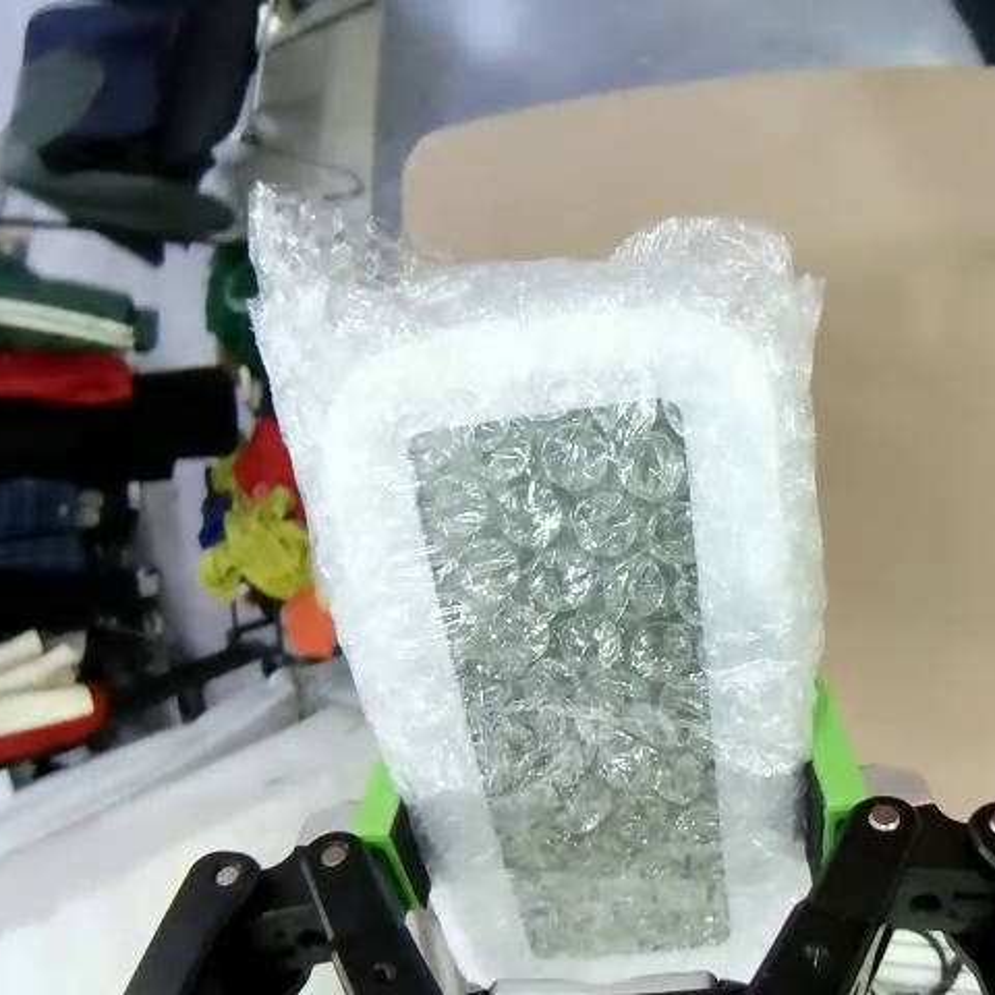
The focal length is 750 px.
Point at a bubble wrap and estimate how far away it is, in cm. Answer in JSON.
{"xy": [552, 455], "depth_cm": 10.1}
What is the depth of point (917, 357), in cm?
42.7
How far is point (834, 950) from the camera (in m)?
0.07
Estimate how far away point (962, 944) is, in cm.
9.1
